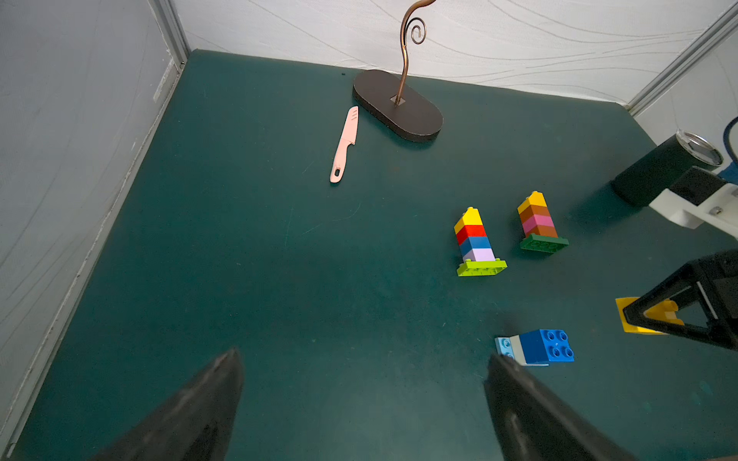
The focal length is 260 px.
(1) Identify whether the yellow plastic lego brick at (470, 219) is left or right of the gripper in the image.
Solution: Relative to the gripper, the yellow plastic lego brick at (470, 219) is on the right.
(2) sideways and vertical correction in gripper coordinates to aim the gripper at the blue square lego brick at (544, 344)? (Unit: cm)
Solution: To center the blue square lego brick at (544, 344) on the tool axis, the gripper moves 20.5 cm to the right and 16.0 cm down.
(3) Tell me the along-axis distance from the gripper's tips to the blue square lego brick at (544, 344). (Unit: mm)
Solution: Along the tool axis, the blue square lego brick at (544, 344) sits beyond the tool tip by 142 mm.
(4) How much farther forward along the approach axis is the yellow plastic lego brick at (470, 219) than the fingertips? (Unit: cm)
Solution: Counting only the direction the gripper points, the yellow plastic lego brick at (470, 219) is ahead of the jaw tips by 30.2 cm.
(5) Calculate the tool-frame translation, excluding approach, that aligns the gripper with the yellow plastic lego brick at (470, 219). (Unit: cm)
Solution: The sideways and vertical offset from the gripper's axis to the yellow plastic lego brick at (470, 219) is 16.6 cm to the right and 9.0 cm down.
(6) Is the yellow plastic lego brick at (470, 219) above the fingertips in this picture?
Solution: Yes.
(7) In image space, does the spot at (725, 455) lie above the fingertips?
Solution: No.
